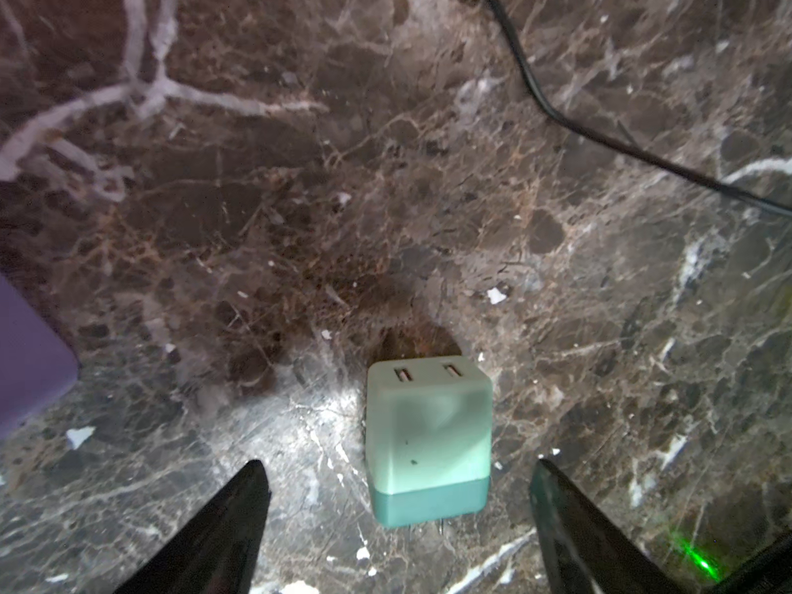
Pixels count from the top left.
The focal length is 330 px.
the mint charger cube distance from fingertips (centimeters) ... 2
